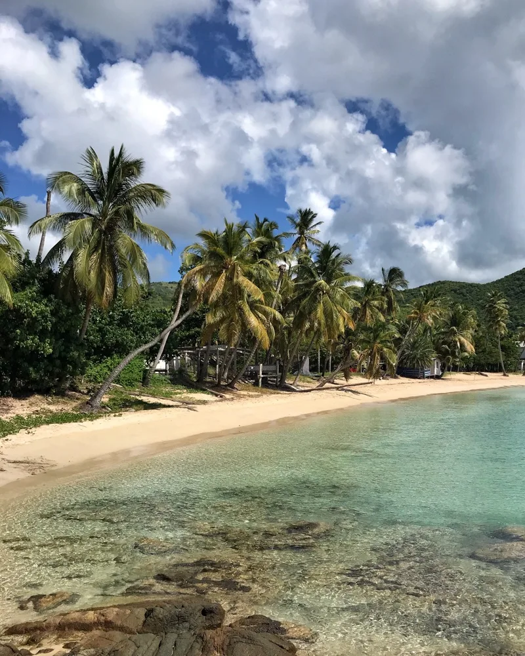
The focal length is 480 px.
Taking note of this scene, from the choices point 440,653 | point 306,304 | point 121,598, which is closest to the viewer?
point 440,653

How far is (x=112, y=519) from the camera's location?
26.9 feet

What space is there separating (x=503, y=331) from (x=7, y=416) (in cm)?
6138

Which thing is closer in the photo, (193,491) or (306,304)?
(193,491)

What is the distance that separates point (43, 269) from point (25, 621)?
47.9ft

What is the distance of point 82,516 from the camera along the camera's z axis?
8.23 m

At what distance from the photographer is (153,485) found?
34.7ft

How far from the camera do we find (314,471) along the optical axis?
473 inches

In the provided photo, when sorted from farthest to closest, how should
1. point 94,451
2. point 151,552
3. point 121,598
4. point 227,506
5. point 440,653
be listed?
point 94,451 > point 227,506 > point 151,552 > point 121,598 > point 440,653

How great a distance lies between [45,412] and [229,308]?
31.2ft

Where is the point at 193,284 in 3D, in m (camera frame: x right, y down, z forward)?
(-3.14, -2.00, 22.14)

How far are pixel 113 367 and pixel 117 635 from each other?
1891cm

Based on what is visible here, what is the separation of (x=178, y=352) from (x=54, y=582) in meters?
24.8

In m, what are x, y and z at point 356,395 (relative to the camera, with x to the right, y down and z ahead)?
(6.30, 4.53, 32.56)

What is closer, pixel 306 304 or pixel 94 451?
pixel 94 451

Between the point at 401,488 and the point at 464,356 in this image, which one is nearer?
the point at 401,488

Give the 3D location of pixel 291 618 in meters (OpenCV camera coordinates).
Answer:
(0.30, 3.03, 5.04)

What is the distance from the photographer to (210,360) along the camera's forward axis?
3478 cm

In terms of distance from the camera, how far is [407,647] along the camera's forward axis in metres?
4.59

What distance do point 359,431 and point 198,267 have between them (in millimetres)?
9709

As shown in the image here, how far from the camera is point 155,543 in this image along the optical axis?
7.05 metres

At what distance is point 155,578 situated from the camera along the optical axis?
5.84 meters

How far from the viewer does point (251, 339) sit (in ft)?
108
